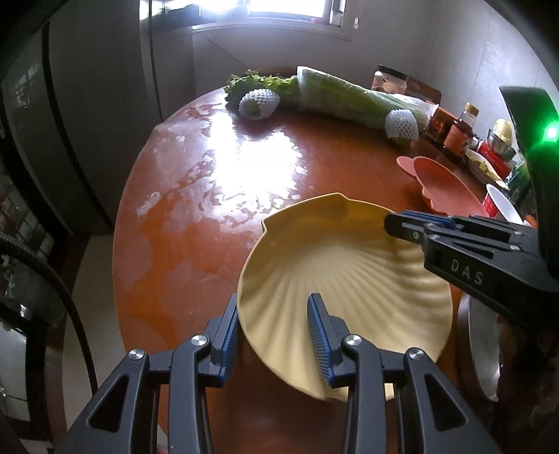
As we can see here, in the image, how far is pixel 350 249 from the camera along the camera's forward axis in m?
0.159

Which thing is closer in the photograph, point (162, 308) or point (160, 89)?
point (162, 308)

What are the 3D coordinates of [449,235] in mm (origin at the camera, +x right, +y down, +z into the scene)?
(96, -5, 92)

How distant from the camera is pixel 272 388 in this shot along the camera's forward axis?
0.105 m

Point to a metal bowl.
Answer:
[478,349]

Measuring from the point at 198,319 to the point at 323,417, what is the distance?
10.0cm

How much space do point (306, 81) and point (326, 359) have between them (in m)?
0.385

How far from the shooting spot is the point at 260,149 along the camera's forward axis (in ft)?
0.804

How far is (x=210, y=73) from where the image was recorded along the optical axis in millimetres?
914

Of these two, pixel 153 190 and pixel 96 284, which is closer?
pixel 153 190

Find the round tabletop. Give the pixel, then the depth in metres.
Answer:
(216, 195), 0.191 metres

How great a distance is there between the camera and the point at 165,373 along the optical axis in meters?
0.062

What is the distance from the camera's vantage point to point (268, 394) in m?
0.102

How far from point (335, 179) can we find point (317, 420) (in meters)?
0.222

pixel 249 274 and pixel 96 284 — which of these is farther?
pixel 96 284

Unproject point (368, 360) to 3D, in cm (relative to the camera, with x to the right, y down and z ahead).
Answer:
(3.3, 4.2, 6.4)

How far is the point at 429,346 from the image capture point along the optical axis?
0.328 feet

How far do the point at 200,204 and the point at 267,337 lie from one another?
0.132 metres

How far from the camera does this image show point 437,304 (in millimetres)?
117
